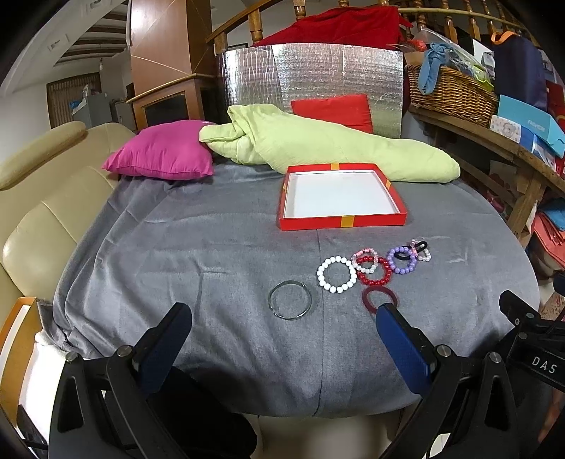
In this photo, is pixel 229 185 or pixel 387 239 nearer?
pixel 387 239

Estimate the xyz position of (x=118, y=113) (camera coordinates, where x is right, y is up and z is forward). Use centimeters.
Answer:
(-282.6, 223.2, 243.3)

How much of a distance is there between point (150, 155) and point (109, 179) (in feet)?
0.652

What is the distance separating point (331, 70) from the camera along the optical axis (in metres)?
0.854

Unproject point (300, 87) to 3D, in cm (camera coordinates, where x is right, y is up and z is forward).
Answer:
(9.7, 82.4, 93.8)

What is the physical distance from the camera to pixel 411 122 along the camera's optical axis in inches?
38.45

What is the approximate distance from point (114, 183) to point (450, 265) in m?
0.978

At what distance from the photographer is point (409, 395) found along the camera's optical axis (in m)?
0.201

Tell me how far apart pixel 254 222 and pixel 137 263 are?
0.275m

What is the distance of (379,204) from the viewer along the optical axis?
0.464 m

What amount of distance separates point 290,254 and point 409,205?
13.34 inches

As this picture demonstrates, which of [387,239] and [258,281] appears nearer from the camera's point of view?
[258,281]

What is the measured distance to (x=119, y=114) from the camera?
244.0cm

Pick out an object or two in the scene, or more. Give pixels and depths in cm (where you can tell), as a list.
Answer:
- grey-draped desk [177, 247]: 41.8 cm
- dark red bangle [370, 300]

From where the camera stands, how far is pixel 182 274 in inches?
14.08

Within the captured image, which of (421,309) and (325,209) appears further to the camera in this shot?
(325,209)

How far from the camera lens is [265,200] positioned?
538 mm

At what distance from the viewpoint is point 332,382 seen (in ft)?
0.730
